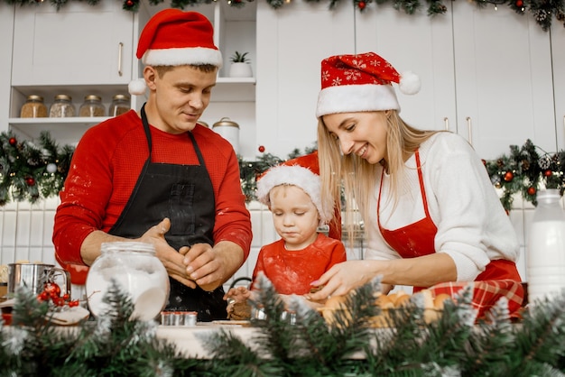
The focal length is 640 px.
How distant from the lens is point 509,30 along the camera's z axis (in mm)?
3338

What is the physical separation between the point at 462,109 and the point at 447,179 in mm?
1888

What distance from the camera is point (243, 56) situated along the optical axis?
3.38 metres

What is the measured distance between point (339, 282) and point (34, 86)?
269 centimetres

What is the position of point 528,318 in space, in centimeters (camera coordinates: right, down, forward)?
(28, 15, 74)

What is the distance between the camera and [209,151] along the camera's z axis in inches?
73.9

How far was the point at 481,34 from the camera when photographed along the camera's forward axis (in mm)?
3326

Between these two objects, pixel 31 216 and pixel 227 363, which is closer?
pixel 227 363

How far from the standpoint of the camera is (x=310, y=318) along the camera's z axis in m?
0.73

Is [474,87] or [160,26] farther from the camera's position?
[474,87]

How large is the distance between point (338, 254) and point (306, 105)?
143 centimetres

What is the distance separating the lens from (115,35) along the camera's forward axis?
335 cm

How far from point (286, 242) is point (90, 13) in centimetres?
197

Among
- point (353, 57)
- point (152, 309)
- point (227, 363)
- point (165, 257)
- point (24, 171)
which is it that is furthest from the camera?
point (24, 171)

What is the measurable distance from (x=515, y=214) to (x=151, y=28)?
2.32 m

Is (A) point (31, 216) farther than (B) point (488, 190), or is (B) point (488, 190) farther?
(A) point (31, 216)

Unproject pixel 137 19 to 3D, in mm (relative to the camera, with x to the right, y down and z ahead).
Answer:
(-756, -883, 3354)

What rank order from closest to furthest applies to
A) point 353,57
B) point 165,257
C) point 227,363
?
1. point 227,363
2. point 165,257
3. point 353,57

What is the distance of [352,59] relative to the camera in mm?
1687

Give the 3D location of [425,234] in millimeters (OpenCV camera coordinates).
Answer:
(353, 115, 1588)

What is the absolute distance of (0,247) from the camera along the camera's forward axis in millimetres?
3445

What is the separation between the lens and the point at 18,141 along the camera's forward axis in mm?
3178

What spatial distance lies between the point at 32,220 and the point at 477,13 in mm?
2598
